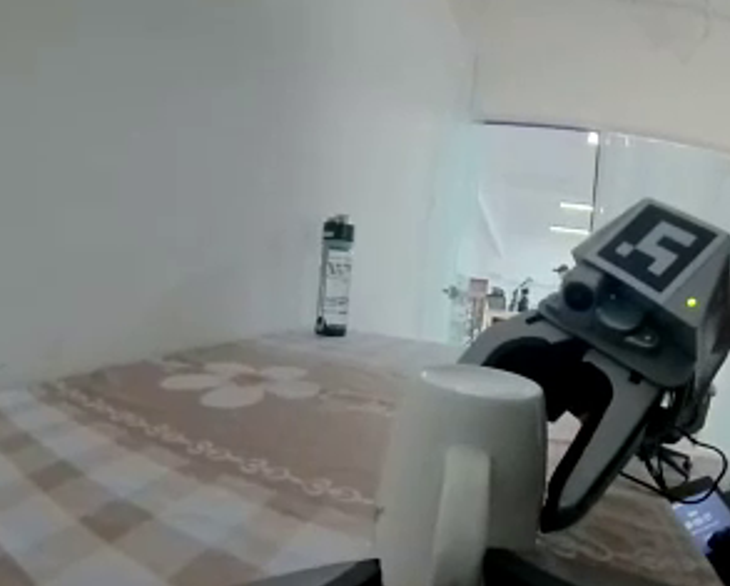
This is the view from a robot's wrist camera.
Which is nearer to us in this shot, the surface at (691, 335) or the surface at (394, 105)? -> surface at (691, 335)
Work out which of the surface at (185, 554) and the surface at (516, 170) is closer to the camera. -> surface at (185, 554)
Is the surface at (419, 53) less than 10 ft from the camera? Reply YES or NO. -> YES.
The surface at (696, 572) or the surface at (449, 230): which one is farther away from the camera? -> surface at (449, 230)
